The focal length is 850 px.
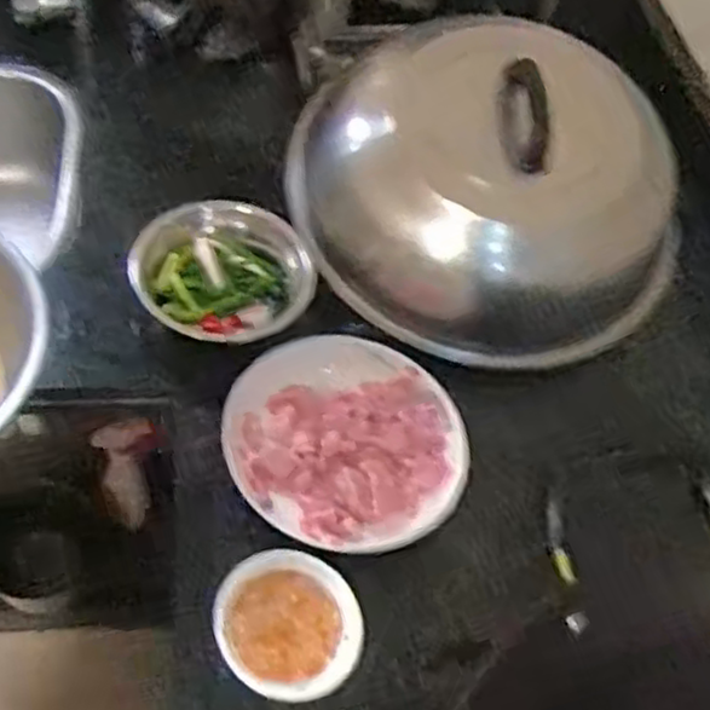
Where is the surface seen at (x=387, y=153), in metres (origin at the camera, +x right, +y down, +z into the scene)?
(0.030, -0.193, 0.809)

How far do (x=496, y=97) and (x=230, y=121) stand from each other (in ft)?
1.387

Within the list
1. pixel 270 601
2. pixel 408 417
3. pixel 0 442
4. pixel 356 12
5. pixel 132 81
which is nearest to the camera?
pixel 270 601

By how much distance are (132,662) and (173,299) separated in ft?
2.723

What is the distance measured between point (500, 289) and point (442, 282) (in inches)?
1.96

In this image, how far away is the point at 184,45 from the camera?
968 millimetres

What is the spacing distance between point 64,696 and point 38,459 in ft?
1.248

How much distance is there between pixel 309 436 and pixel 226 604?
0.490 feet

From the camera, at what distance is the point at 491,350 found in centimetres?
76.9

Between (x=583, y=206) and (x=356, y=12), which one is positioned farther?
(x=356, y=12)

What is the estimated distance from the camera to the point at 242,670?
0.573m

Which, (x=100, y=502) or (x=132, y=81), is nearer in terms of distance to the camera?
(x=132, y=81)

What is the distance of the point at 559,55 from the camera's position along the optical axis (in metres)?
0.752

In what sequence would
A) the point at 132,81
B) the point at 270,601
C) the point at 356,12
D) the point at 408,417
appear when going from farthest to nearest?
the point at 132,81 > the point at 356,12 > the point at 408,417 > the point at 270,601

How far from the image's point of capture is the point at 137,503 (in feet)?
4.360

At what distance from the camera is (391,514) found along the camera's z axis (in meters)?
0.654

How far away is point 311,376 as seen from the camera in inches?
27.58

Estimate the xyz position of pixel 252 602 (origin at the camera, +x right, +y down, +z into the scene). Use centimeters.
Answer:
(-7.3, 17.4, 60.1)

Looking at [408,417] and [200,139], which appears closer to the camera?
[408,417]

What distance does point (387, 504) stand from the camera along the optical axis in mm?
654

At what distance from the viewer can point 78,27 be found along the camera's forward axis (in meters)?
0.963

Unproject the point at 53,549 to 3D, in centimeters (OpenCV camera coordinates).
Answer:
(-48.6, 31.5, 133.4)

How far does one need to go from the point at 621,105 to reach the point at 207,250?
1.265 ft
